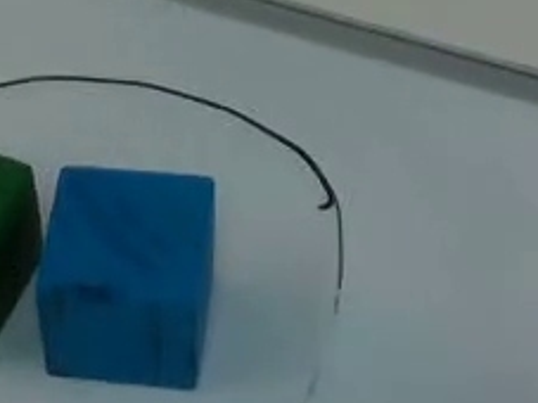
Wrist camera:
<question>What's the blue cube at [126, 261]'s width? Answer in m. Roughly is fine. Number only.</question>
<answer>0.05</answer>
